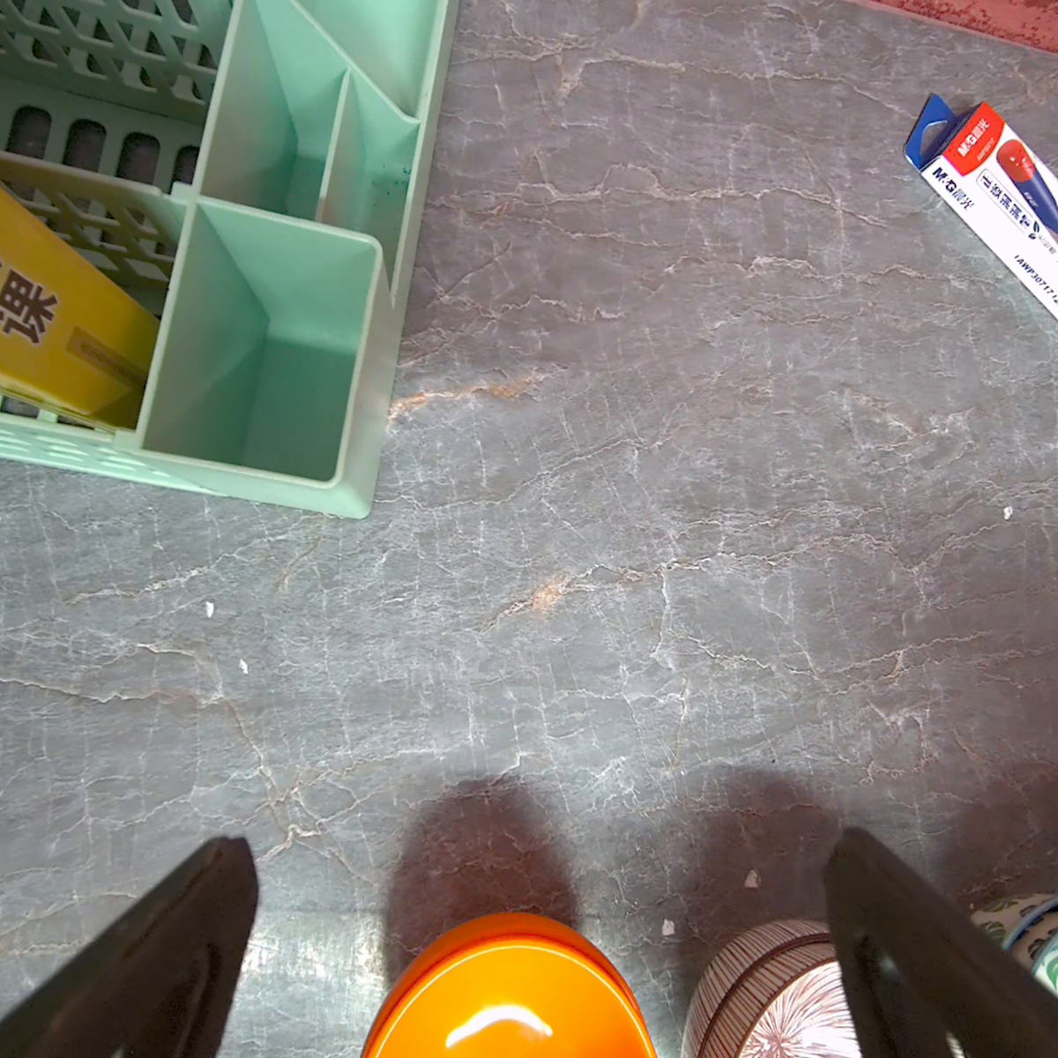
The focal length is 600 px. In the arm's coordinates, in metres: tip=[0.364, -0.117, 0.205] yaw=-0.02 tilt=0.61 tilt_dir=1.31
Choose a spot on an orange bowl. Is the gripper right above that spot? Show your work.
Orange bowl: pixel (510, 986)
Spot straight below the gripper: (471, 690)
Offset right in the picture ≈ 0.015 m
Offset up in the picture ≈ -0.103 m
Picture right, in the arm's axes = (cos(yaw), sin(yaw)) = (cos(-0.02), sin(-0.02)) = (1.000, -0.020)
Picture up, in the arm's axes = (-sin(yaw), cos(yaw)) = (0.020, 1.000)
Move = offset right * picture right + offset up * picture up = 0.015 * (1.000, -0.020) + (-0.103) * (0.020, 1.000) = (0.013, -0.103) m
Goal = tip + move = (0.364, -0.117) + (0.013, -0.103) = (0.377, -0.220) m
Length of the move = sqrt(0.013^2 + (-0.103)^2) = 0.104 m
Lined up (within 0.02 m)? 0.104 >= 0.02, so no
